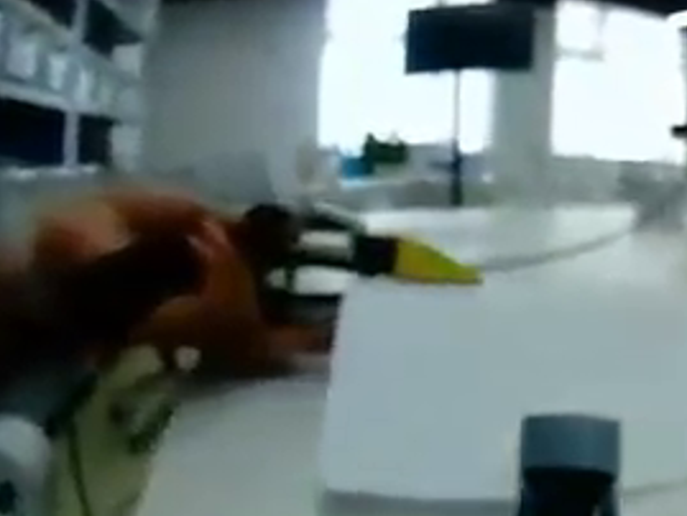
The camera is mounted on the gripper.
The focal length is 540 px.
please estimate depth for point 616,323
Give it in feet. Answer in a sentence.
From the lens, point 616,323 is about 1.0 feet away.
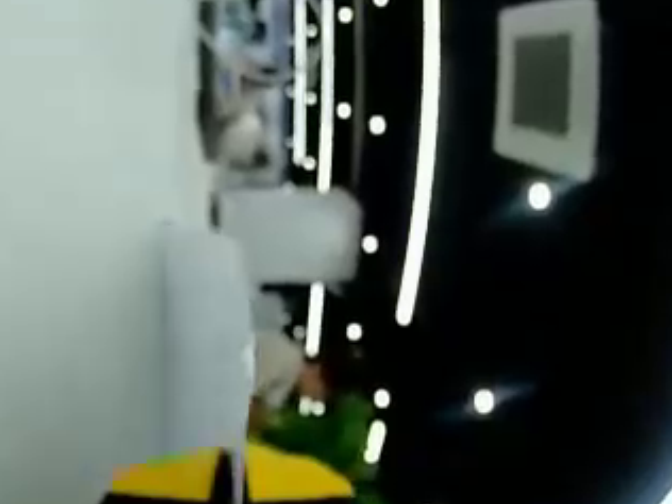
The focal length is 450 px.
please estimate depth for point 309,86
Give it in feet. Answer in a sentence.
From the lens, point 309,86 is about 18.7 feet away.
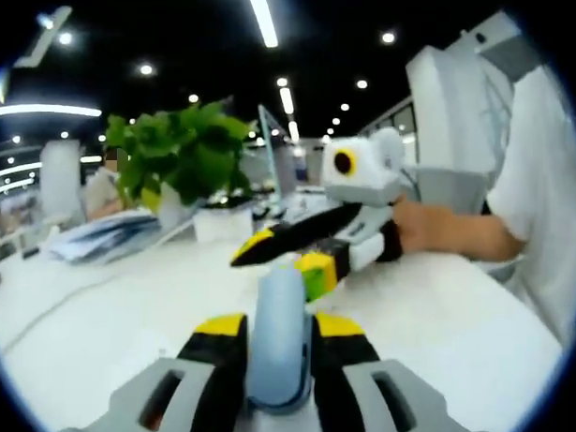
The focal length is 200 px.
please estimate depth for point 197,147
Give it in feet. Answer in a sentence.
From the lens, point 197,147 is about 0.9 feet away.
